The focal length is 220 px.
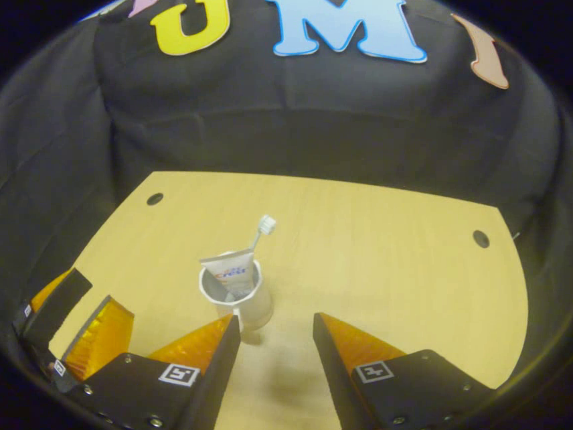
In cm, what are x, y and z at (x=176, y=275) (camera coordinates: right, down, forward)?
(-20.9, 12.9, 35.4)

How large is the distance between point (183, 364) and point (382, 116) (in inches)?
22.94

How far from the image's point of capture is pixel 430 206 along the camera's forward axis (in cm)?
44.1

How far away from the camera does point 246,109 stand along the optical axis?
51.6 cm

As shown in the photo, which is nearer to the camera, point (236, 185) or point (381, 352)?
point (381, 352)

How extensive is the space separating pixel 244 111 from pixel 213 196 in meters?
0.281

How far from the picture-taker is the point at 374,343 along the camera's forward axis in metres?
0.092

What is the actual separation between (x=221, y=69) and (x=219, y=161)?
34.0 centimetres

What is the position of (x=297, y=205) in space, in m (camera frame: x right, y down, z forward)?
(0.025, -0.023, 0.475)

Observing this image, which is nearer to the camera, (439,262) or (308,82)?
(439,262)

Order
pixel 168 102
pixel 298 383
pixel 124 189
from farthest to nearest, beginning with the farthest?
pixel 124 189 → pixel 168 102 → pixel 298 383

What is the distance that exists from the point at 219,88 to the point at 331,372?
671 millimetres

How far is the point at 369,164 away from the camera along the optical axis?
53.7 centimetres

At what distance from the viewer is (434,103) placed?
0.356 m

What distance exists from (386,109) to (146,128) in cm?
79.2

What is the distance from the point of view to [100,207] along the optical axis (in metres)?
0.715

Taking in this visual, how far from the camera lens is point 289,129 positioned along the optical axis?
20.96 inches

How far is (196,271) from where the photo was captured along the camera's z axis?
361 millimetres

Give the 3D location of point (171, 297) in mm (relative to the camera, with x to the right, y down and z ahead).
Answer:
(-206, 167, 317)

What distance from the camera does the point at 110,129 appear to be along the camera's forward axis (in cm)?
57.7

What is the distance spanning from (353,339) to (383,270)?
0.267 metres

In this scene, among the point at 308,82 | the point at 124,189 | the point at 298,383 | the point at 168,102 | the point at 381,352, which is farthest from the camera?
the point at 124,189

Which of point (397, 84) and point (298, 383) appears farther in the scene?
point (397, 84)
